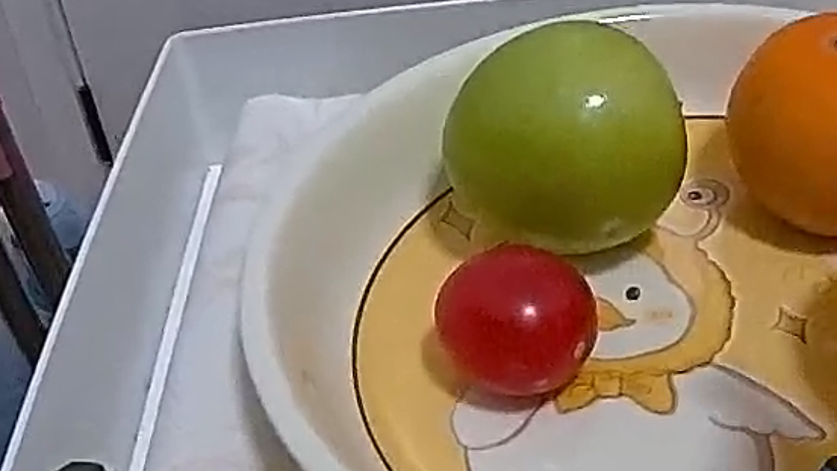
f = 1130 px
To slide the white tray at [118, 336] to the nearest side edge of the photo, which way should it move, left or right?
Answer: Left.
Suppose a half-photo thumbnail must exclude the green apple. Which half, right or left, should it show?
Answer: Left.
